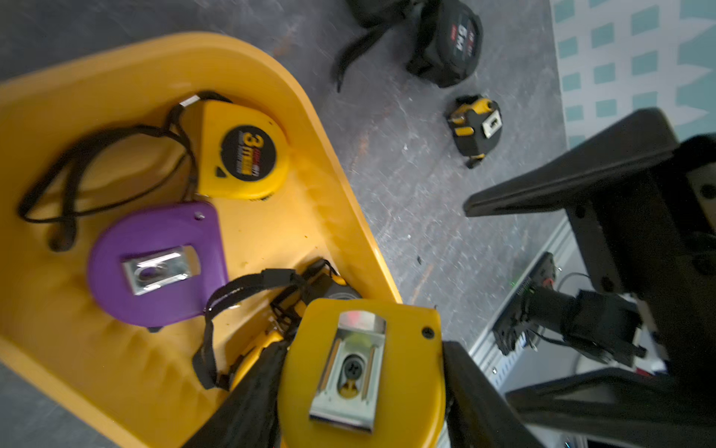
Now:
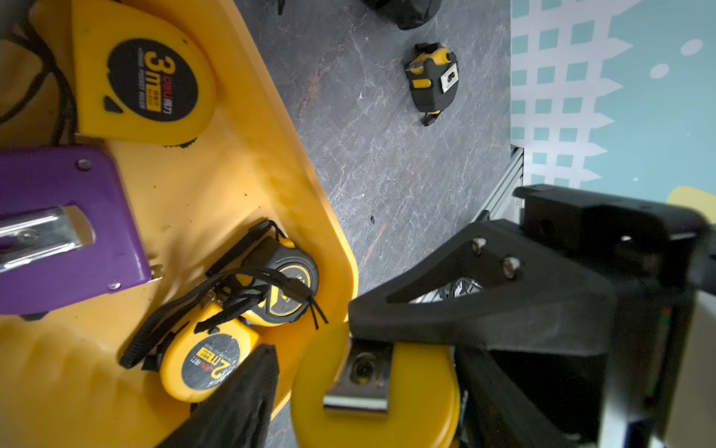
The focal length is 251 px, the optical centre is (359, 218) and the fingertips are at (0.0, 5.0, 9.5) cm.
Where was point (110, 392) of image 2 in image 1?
[194, 403]
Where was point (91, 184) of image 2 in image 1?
[201, 230]
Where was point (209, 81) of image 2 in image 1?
[284, 149]
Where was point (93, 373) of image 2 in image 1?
[184, 383]
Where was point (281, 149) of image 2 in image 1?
[336, 197]
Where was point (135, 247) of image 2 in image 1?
[224, 279]
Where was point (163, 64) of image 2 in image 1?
[255, 140]
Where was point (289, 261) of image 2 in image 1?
[340, 297]
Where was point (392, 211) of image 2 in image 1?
[439, 252]
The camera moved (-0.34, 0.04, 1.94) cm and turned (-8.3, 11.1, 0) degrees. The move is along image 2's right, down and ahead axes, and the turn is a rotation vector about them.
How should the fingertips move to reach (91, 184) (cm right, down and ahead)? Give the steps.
Same point in image 1: (201, 230)
Lens distortion: small
Corrected for the turn = (201, 230) rotated by (8.3, -11.1, 0) degrees = (122, 192)
Shift in x = 122 - 91 = 31 px
Pixels from centre = 122 - 359 = -237 px
Depth = (focal length * move right - pixels from centre * move ahead) / shift = (251 * (-0.34) - (-237) * 1.94) / 31 = (-85.34 - (-459.78)) / 31 = 374.44 / 31 = 12.1 cm
Right of the camera ≈ -13.0 cm
Down from the camera ≈ -1.5 cm
From the fingertips = (right, down, depth) - fingertips = (-13.0, -1.5, 12.1) - (0.0, 5.0, 9.5) = (-13.0, -6.5, 2.6) cm
Would closing now pinch that exact spot? no
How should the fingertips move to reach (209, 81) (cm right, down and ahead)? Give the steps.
Same point in image 1: (284, 149)
Lens distortion: small, but non-square pixels can throw off triangulation
Depth by eye ≈ 14.4 cm
Right of the camera ≈ -8.7 cm
Down from the camera ≈ -7.4 cm
From the fingertips = (right, down, depth) - fingertips = (-8.7, -7.4, 14.4) - (0.0, 5.0, 9.5) = (-8.7, -12.4, 4.9) cm
Would closing now pinch that exact spot? no
